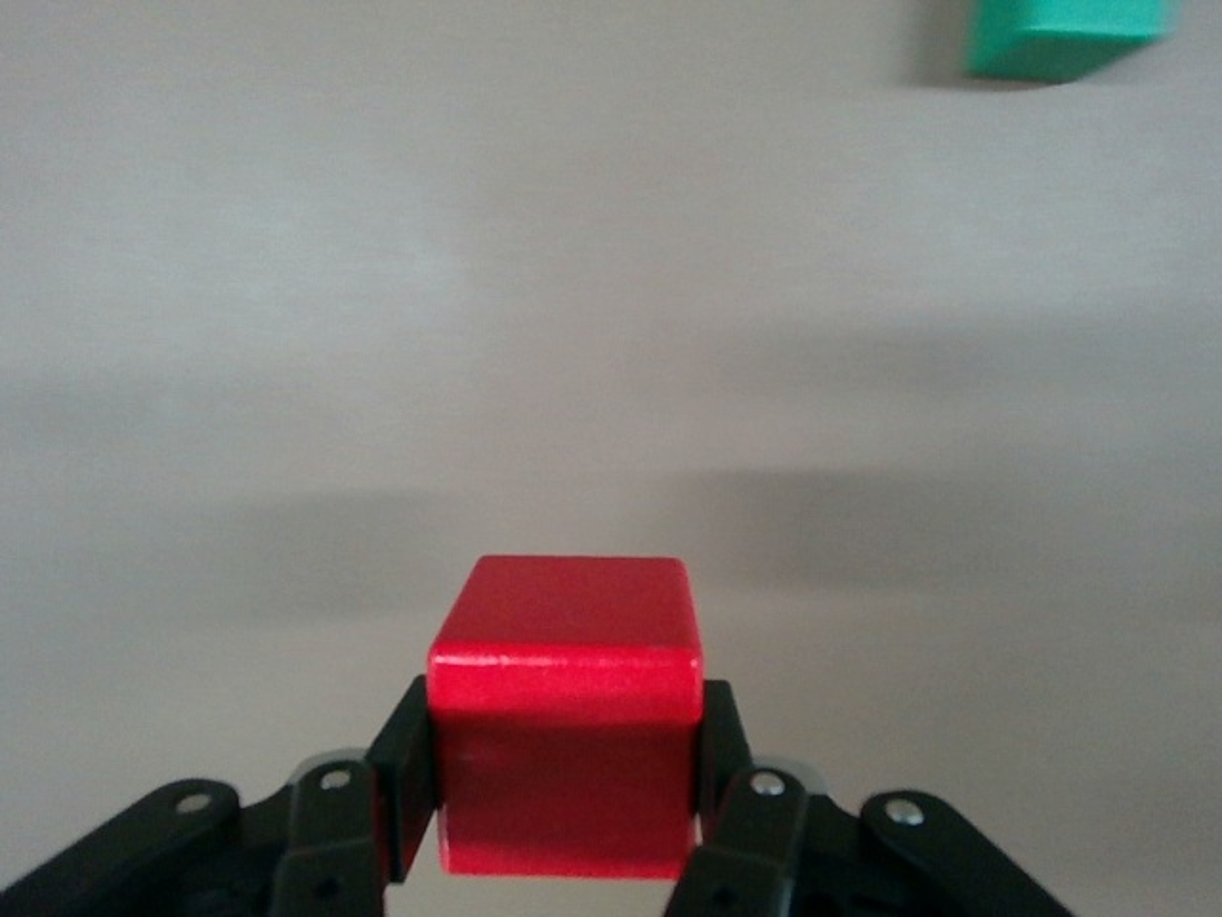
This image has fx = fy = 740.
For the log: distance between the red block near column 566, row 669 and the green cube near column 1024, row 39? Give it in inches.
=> roughly 11.1 inches
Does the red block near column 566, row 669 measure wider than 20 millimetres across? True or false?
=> true
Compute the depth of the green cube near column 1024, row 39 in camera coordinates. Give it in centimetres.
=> That's 26.6 centimetres.
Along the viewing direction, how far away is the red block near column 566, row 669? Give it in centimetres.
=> Roughly 13.2 centimetres from the viewpoint.
